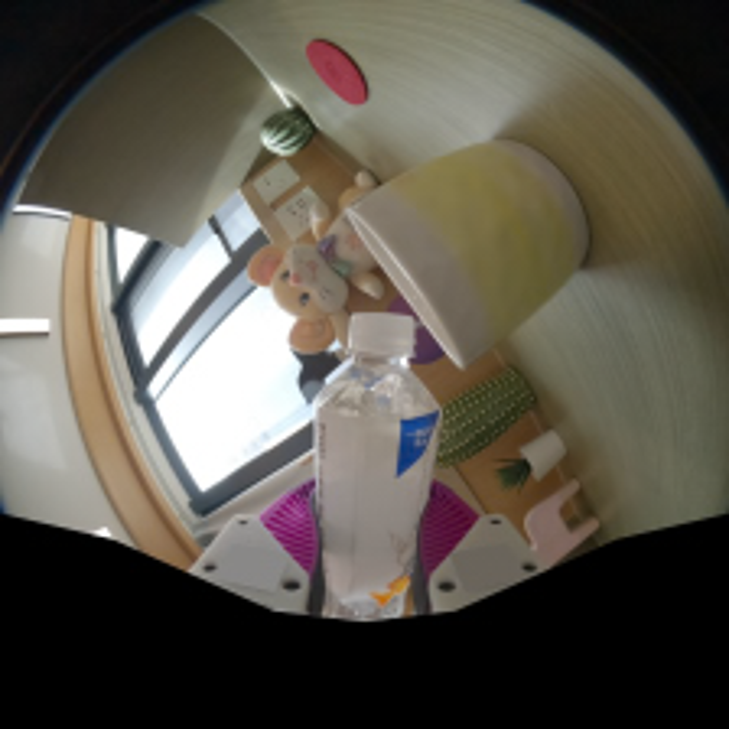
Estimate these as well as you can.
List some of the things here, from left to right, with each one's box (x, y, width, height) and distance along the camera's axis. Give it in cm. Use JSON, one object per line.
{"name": "plush mouse toy", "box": [247, 172, 137, 183], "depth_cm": 37.3}
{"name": "yellow and white cup", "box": [348, 140, 241, 228], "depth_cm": 8.3}
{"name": "green cactus plush", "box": [436, 368, 101, 101], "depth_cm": 34.9}
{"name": "small potted plant", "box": [498, 430, 68, 61], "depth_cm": 31.9}
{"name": "pink plastic stand", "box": [524, 478, 75, 92], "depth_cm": 29.1}

